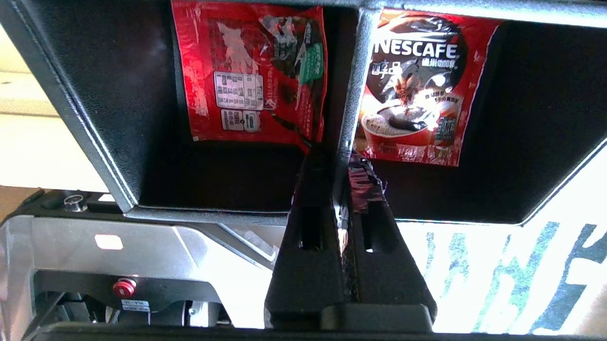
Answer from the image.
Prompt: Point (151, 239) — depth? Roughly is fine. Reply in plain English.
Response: I'd estimate 38 centimeters.

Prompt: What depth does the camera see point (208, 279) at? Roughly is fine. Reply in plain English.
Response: Roughly 40 centimeters from the viewpoint.

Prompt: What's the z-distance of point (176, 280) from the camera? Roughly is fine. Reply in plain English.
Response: The depth is 40 centimeters.

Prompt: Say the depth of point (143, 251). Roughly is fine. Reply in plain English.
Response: It's 39 centimeters away.

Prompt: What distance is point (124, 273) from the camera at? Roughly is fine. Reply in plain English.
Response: The camera is 40 centimeters from point (124, 273).

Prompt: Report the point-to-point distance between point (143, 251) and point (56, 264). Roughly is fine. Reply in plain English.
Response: 12 centimeters or so.

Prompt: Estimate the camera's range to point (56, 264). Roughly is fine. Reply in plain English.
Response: About 40 centimeters.

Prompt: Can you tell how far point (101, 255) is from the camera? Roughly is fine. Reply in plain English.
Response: Around 39 centimeters.

